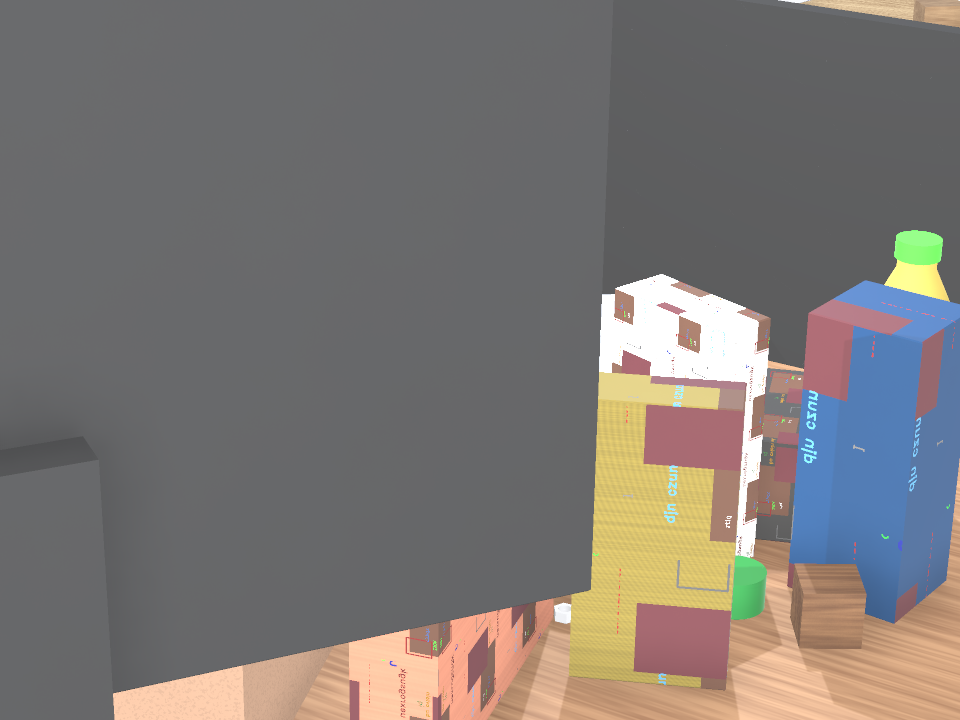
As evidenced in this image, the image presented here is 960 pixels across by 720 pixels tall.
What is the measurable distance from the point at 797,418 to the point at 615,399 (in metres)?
0.28

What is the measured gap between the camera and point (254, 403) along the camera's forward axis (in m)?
0.96

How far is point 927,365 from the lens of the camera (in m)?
1.29

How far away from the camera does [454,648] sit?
116.3 centimetres

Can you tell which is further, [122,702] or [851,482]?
[851,482]

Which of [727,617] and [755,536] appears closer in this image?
[727,617]

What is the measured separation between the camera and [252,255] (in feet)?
3.06

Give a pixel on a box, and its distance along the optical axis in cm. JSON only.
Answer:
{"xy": [879, 443], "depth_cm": 131.5}

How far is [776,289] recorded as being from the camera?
1.90m

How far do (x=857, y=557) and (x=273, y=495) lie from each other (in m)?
0.50

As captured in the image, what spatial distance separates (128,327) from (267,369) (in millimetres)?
68

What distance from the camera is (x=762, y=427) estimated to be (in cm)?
139.1

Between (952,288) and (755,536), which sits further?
(952,288)

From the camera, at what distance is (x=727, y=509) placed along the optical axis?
123.0 centimetres

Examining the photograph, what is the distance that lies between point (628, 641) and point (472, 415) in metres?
0.31

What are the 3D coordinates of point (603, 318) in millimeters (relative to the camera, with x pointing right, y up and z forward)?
(86, 29, 1514)

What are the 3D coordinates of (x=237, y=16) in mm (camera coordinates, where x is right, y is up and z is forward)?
(-99, 140, 890)

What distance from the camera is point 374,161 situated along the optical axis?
3.085 feet
